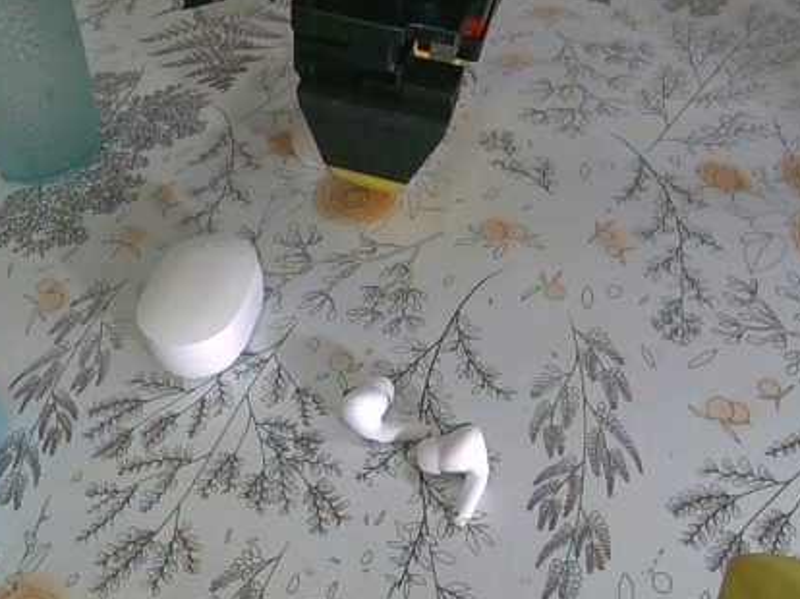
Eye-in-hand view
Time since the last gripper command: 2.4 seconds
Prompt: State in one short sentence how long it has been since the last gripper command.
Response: It has been 2.4 seconds since the last gripper command.

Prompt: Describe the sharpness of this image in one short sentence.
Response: The image is slightly soft and grainy.

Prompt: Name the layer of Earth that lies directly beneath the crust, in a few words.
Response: The mantle

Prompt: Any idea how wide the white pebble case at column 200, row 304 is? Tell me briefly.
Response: Maybe 0.045 m.

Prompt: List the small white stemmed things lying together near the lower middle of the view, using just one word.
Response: Earbuds

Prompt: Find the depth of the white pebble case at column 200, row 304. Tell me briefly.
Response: Roughly 0.275 m from the viewpoint.

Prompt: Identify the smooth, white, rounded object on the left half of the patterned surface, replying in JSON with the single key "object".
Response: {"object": "earbud case"}

